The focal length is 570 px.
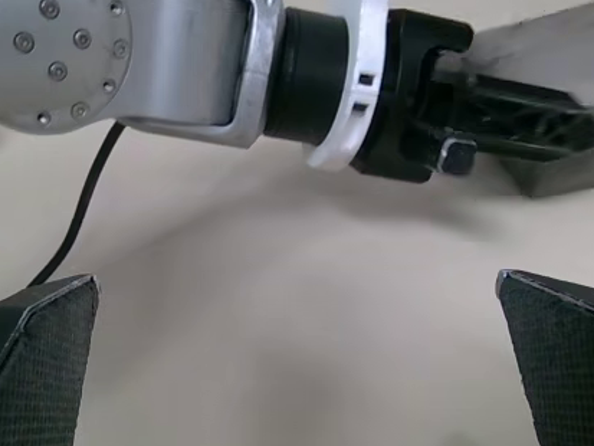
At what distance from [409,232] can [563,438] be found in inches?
7.09

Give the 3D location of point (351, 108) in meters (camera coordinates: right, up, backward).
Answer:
(0.020, 0.042, -0.216)

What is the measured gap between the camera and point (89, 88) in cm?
18.3

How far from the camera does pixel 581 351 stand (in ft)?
0.263

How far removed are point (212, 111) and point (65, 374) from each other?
0.478 feet

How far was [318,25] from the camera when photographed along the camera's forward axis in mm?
216

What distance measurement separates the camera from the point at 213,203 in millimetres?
305

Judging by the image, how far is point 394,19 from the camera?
0.222m

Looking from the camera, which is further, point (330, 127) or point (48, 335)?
point (330, 127)

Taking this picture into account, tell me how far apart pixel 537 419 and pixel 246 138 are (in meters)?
0.155

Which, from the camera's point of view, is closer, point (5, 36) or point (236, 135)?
point (5, 36)

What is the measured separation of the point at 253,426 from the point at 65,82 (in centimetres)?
13.1

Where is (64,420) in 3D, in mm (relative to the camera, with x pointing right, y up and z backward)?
(-34, -29, -79)

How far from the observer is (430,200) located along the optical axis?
10.98 inches

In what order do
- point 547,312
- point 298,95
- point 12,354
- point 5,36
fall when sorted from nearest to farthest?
1. point 12,354
2. point 547,312
3. point 5,36
4. point 298,95

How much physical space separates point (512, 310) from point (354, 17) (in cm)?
14.4

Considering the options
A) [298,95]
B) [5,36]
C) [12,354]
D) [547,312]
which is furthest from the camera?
[298,95]

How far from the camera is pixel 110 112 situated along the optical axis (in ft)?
0.630

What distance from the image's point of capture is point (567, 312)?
8.5cm

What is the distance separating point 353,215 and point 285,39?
0.097 m

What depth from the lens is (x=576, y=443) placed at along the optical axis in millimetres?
80

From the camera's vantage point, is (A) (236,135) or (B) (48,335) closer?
(B) (48,335)

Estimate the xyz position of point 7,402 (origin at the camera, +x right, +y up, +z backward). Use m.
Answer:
(-0.033, -0.020, -0.061)
